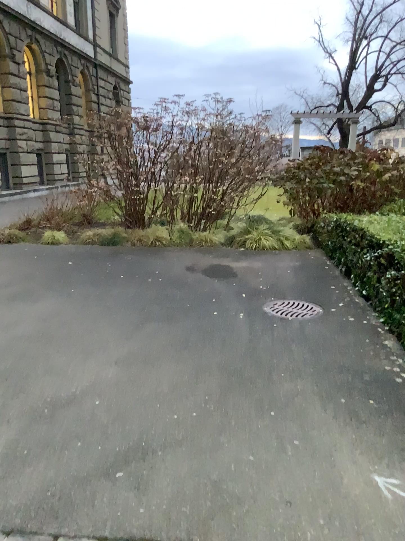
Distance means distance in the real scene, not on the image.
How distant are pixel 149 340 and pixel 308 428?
1716mm

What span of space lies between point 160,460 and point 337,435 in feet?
3.35

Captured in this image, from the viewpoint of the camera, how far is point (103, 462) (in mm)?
2318

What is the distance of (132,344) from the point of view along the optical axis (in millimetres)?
3828

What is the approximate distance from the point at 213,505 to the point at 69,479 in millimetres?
713

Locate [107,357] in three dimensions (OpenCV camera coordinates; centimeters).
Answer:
(-75, 74, 357)

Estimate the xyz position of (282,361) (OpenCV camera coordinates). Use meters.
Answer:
(0.64, 0.76, 3.55)

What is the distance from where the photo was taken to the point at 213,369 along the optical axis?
3.40 m

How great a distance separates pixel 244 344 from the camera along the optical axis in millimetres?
3877

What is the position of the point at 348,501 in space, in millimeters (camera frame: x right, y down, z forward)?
(676, 1089, 2070)

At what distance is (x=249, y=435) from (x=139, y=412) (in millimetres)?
705

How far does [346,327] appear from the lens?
13.9 feet

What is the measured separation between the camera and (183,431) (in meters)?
2.61

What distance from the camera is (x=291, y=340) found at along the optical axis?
397cm

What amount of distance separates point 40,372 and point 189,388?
44.3 inches

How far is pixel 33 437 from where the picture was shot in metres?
2.53

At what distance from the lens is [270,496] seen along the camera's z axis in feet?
6.88
